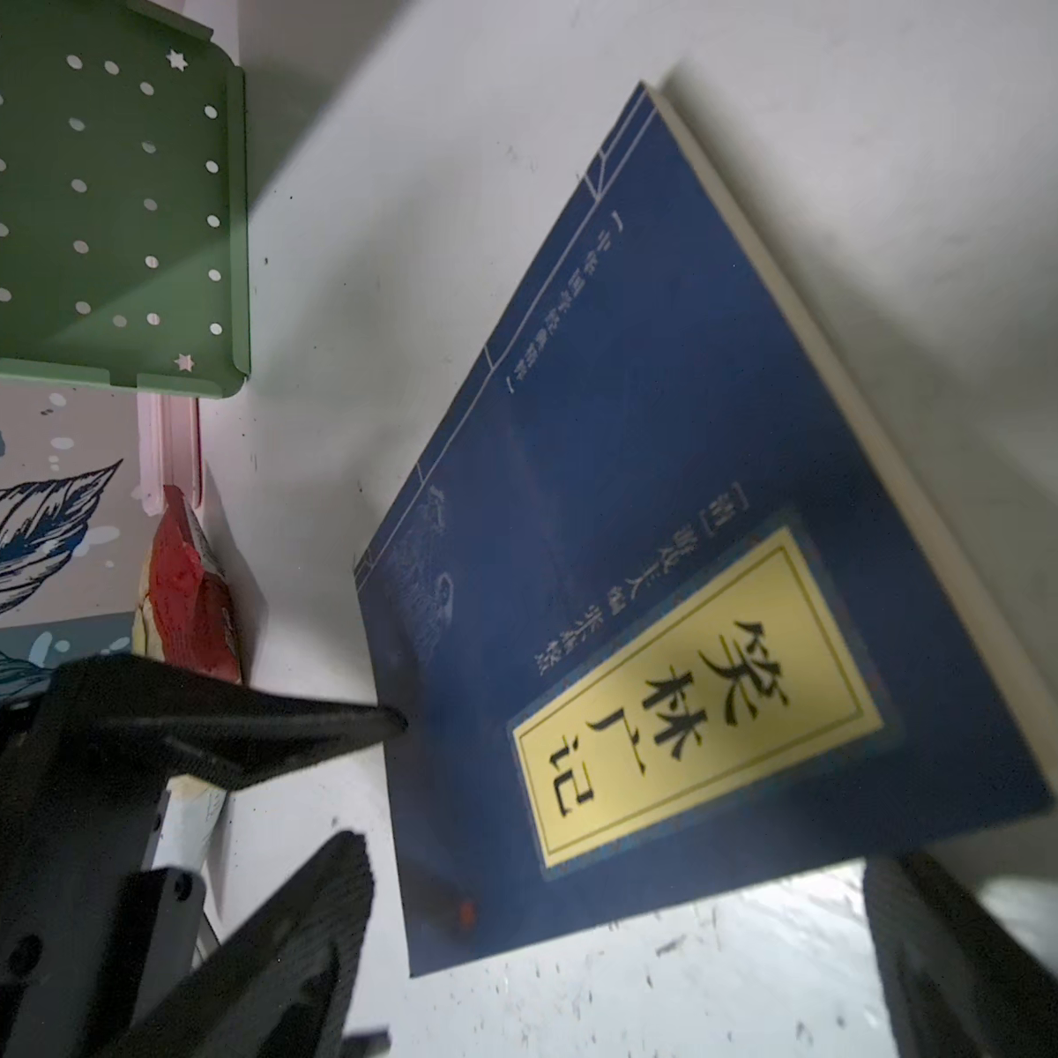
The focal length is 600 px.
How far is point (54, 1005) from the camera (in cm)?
14.5
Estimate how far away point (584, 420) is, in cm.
13.3
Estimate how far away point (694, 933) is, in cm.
12.7
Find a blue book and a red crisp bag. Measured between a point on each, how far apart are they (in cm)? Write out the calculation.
Blue book: pixel (708, 674), depth ≈ 10.7 cm
Red crisp bag: pixel (185, 614), depth ≈ 37.1 cm
Difference in the image plane ≈ 28.9 cm
Depth difference = 37.1 − 10.7 = 26.4 cm
Total distance = √(difference in the image plane² + depth difference²) = √(28.9² + 26.4²) = 39.1 cm
